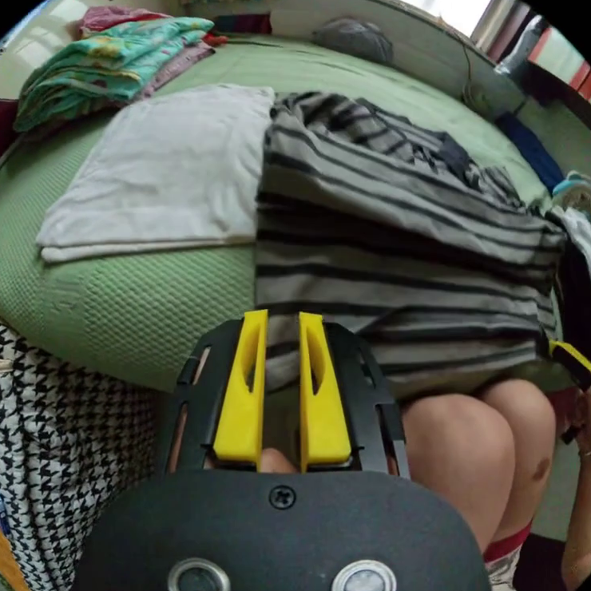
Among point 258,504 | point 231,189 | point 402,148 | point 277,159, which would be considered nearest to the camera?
point 258,504

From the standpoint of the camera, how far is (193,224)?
8.88 inches

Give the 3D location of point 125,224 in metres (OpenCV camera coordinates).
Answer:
(-0.194, -0.088, 0.209)

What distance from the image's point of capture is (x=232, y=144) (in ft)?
0.860

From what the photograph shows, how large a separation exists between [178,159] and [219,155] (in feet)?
0.186

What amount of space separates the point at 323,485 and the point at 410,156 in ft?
1.377

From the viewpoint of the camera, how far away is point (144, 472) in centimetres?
41.6

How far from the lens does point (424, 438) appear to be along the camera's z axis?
0.184 meters

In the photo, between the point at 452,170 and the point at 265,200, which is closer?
the point at 265,200

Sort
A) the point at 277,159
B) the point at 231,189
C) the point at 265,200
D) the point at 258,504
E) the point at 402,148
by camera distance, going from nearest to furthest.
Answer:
the point at 258,504
the point at 277,159
the point at 265,200
the point at 231,189
the point at 402,148

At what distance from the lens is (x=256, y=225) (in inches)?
9.15

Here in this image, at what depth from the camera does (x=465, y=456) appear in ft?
0.447

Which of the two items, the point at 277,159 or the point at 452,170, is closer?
the point at 277,159

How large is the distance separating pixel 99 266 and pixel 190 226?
0.372 ft

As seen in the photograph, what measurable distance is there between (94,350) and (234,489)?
250 mm

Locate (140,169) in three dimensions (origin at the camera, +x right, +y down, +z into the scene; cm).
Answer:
(-20.6, -17.9, 23.6)

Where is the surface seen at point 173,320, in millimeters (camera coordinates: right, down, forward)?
(-116, 21, 194)

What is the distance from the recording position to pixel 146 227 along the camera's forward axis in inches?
8.44

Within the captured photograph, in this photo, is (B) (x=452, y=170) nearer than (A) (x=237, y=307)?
No

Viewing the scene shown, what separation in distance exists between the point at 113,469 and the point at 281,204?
57.8 cm

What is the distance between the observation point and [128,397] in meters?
0.376

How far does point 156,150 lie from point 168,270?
202 millimetres

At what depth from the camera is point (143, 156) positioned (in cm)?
24.3
